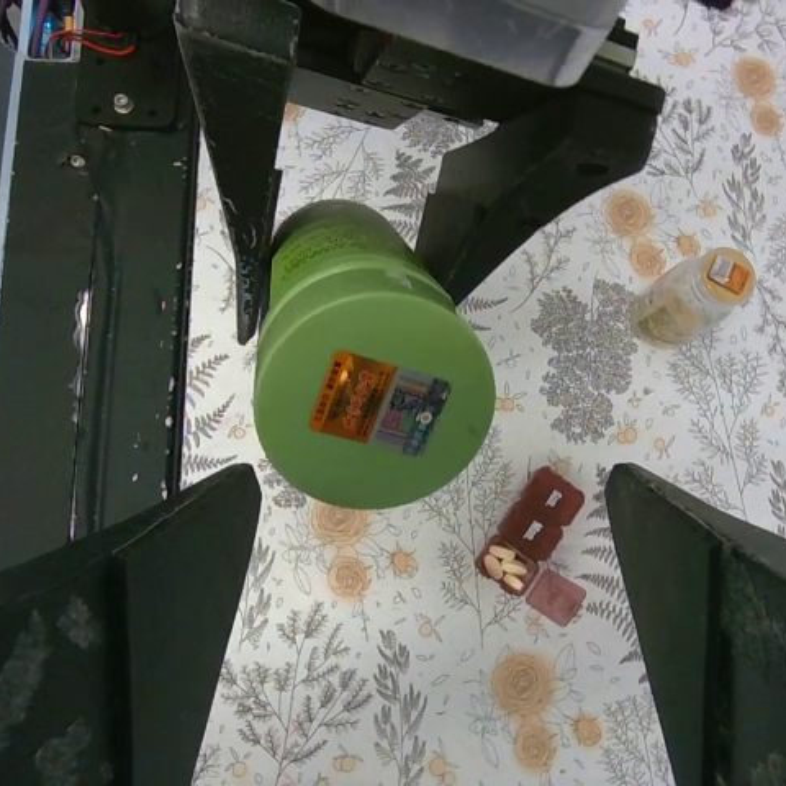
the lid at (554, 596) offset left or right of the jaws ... 8 centimeters right
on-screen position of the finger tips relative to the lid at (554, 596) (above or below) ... above
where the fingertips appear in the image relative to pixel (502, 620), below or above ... above
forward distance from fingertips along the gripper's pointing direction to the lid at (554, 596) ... 9 centimeters
